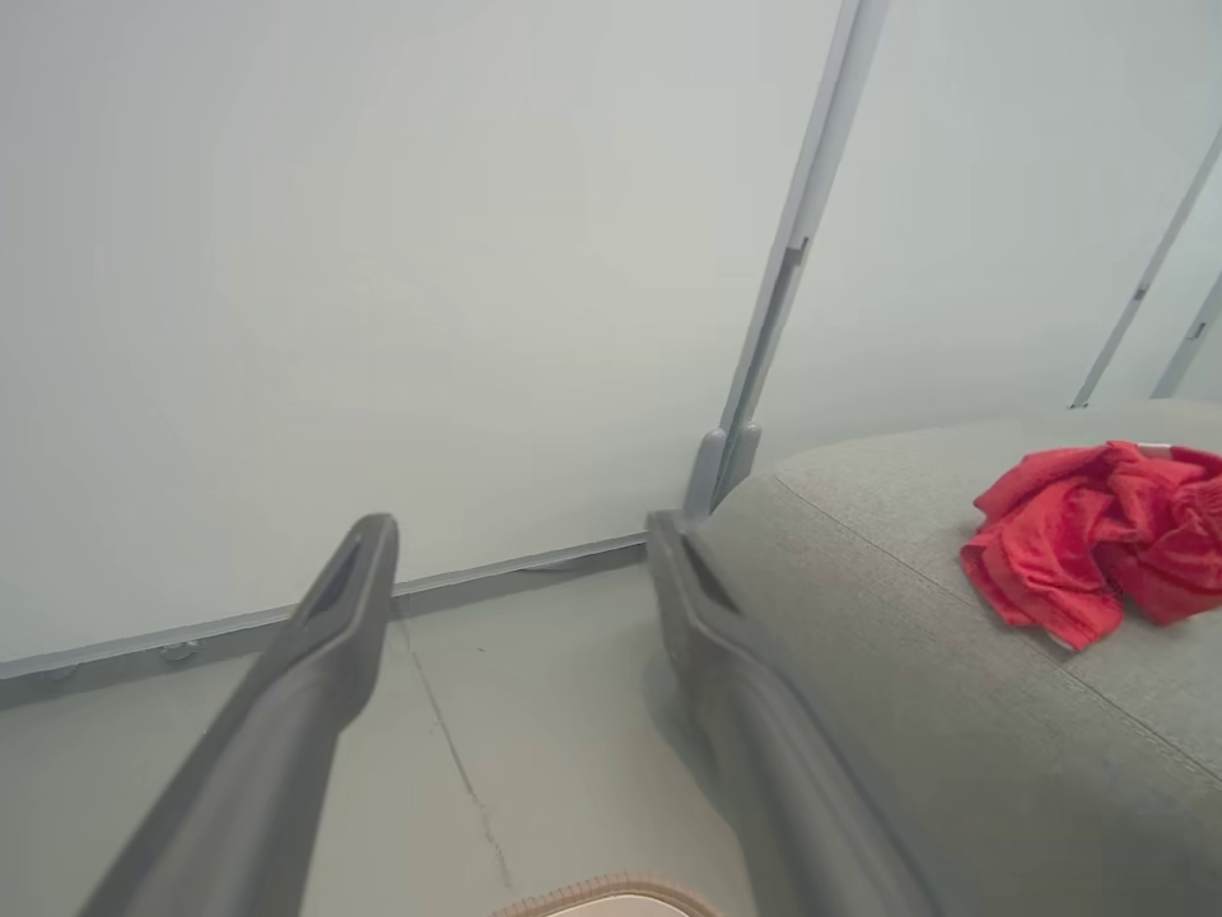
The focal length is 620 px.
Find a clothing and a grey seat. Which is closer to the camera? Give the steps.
Clothing: pixel (1118, 517), depth ~ 38.7 cm
Grey seat: pixel (1118, 774), depth ~ 34.3 cm
Compare the depths: 34.3 < 38.7
Answer: grey seat
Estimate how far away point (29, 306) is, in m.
0.455
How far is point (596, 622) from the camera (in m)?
0.879
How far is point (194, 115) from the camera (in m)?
0.445
